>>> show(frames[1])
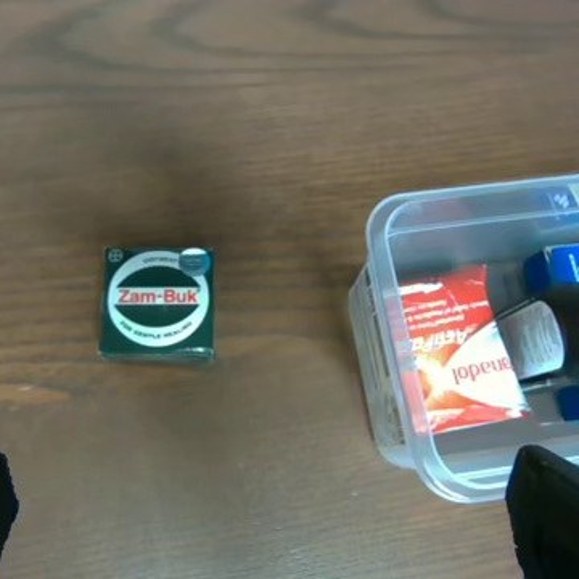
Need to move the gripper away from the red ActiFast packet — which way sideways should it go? left
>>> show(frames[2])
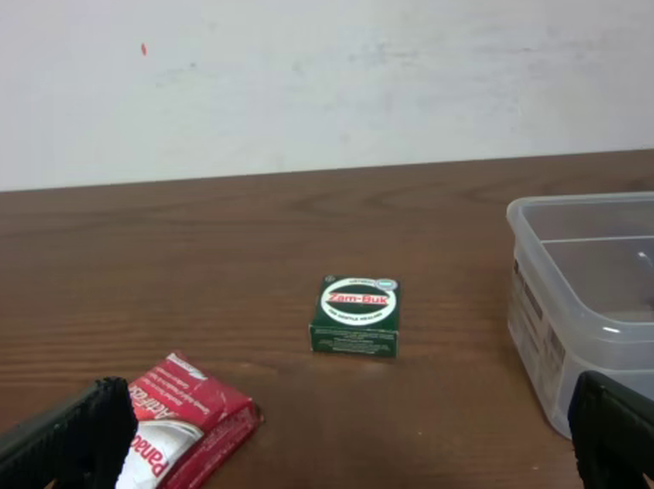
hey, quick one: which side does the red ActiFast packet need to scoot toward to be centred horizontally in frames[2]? right
